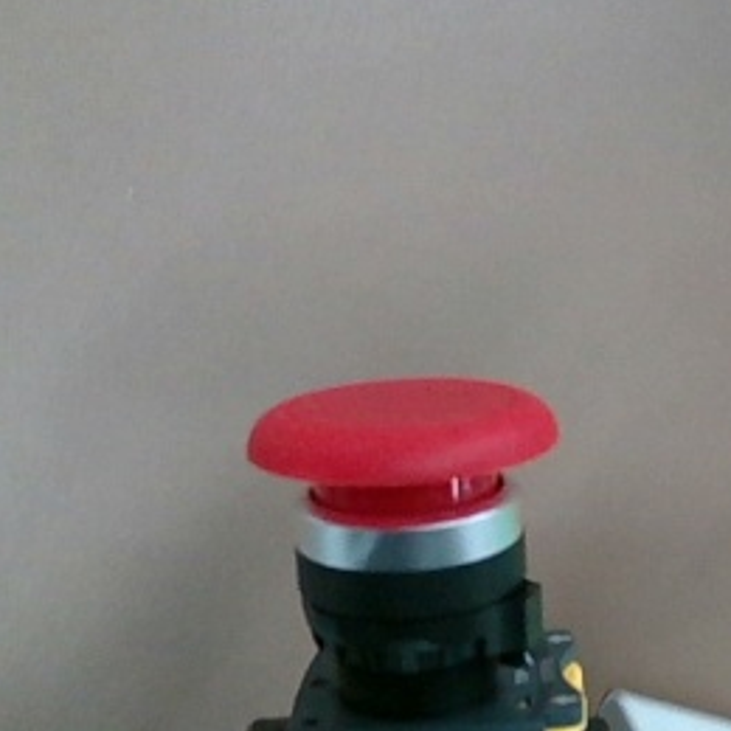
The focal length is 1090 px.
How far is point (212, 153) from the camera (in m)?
0.369
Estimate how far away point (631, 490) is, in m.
0.422
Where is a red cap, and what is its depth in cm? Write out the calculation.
Pixel: (389, 451)
Endpoints: (254, 462), (555, 443)
Size in pixels = sqrt((555 - 254)^2 + (462 - 443)^2) = 302 px
Real size ≈ 3.9 cm
Depth = focal length * real size / size in pixels = 1090 * 3.9 / 302 = 14.1 cm
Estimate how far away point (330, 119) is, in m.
0.371
